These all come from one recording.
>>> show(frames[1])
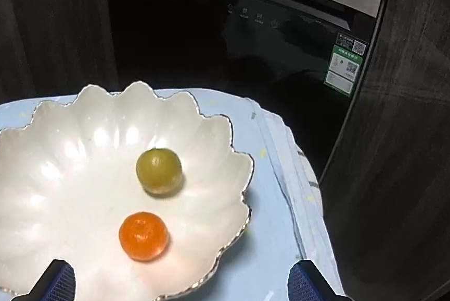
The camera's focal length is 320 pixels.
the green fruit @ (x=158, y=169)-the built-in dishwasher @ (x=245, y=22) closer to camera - the green fruit
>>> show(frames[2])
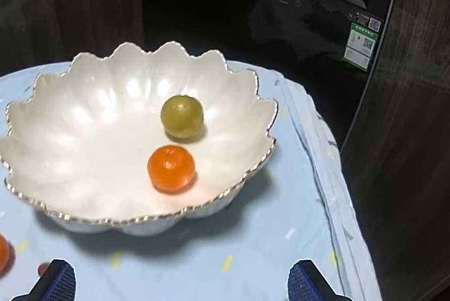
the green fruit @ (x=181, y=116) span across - 46 mm
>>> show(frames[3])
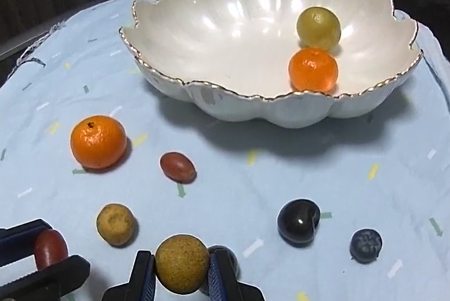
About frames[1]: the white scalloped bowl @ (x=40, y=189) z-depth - 348 mm
